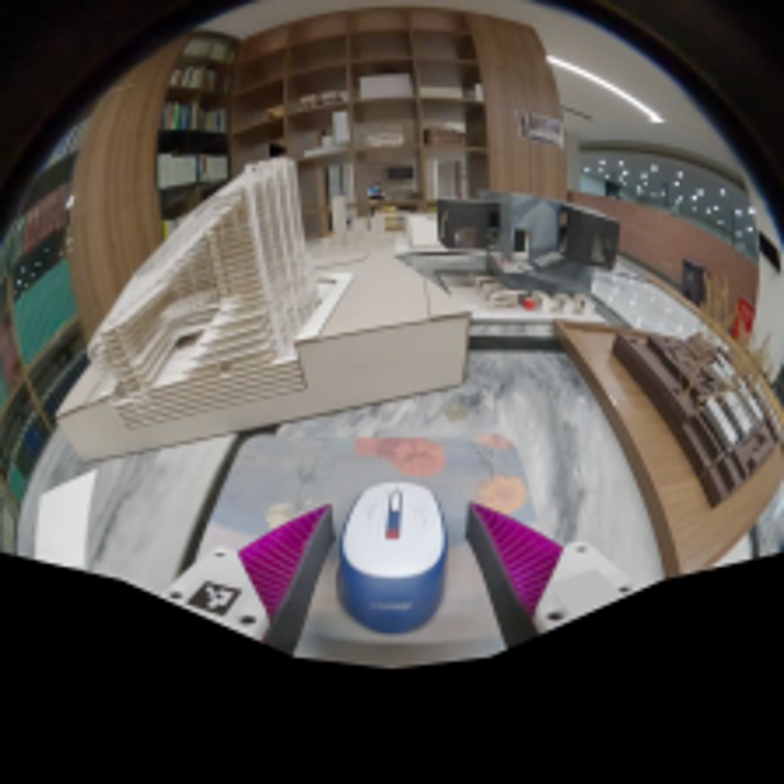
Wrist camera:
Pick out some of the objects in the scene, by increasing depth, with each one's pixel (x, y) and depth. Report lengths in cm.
blue and white computer mouse: [393, 551]; 15.5 cm
floral mouse pad: [271, 481]; 24.3 cm
white architectural model: [292, 229]; 27.1 cm
black computer monitor: [460, 222]; 48.0 cm

